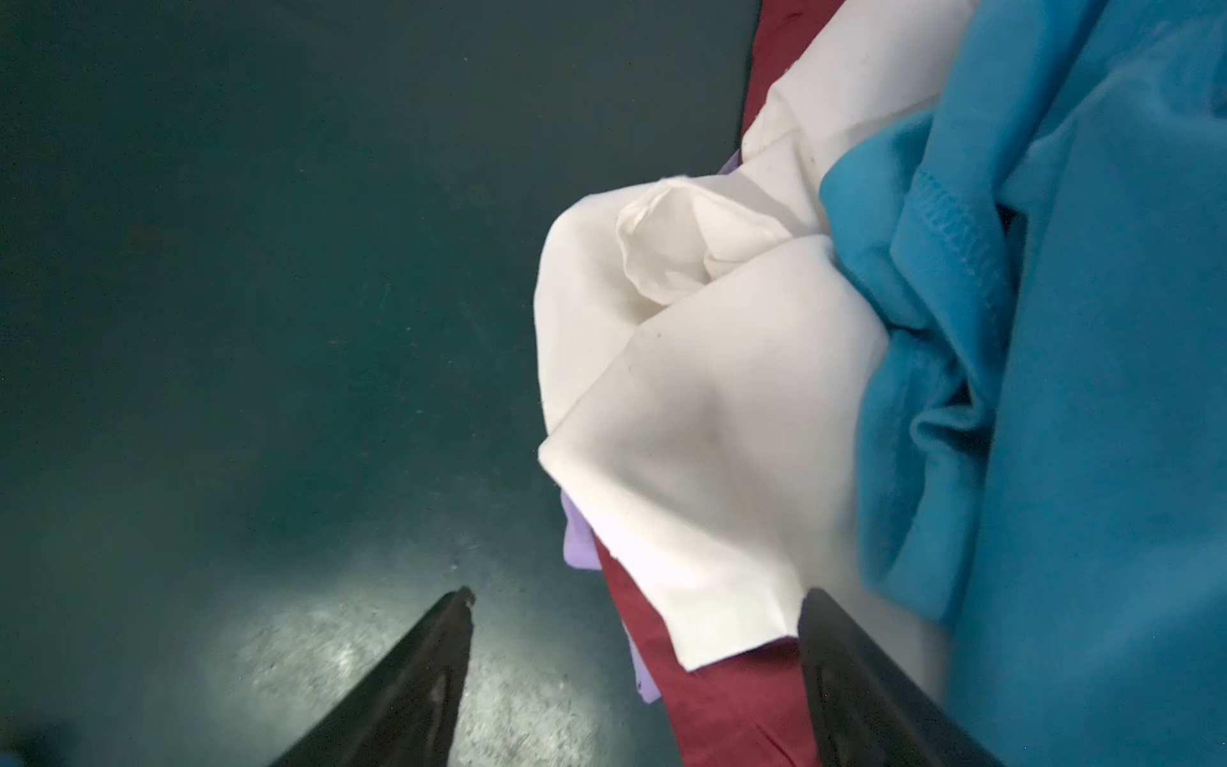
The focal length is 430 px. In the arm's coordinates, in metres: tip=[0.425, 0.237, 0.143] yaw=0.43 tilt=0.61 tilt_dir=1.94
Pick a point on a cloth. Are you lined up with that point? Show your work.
Cloth: pixel (739, 714)
Where the gripper would land if lowered straight down: (603, 559)
Offset right in the image ~ 0.045 m
Offset up in the image ~ -0.048 m
Image right, in the arm's axes = (cos(yaw), sin(yaw)) = (cos(0.43), sin(0.43)) = (0.909, 0.417)
Image up, in the arm's axes = (-sin(yaw), cos(yaw)) = (-0.417, 0.909)
Move = offset right * image right + offset up * image up = 0.045 * (0.909, 0.417) + (-0.048) * (-0.417, 0.909) = (0.061, -0.025) m
Target = tip + move = (0.425, 0.237) + (0.061, -0.025) = (0.486, 0.212) m
Distance to move = sqrt(0.061**2 + (-0.025)**2) = 0.066 m
Lined up (within 0.02 m)? 0.066 >= 0.02, so no
